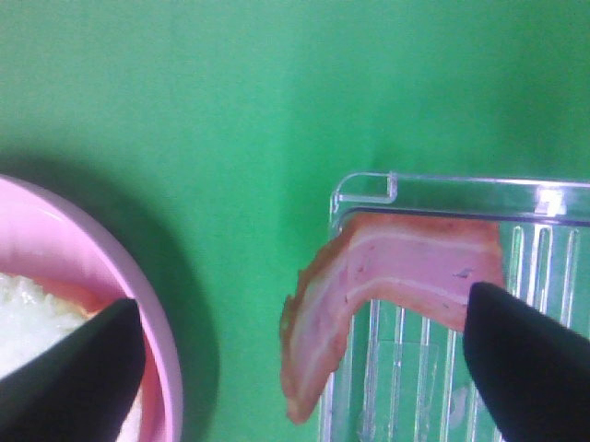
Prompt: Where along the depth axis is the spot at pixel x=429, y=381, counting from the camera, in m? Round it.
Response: About 0.20 m.

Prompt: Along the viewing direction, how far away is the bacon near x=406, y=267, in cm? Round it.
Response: About 19 cm.

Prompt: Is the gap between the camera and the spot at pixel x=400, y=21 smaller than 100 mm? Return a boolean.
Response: False

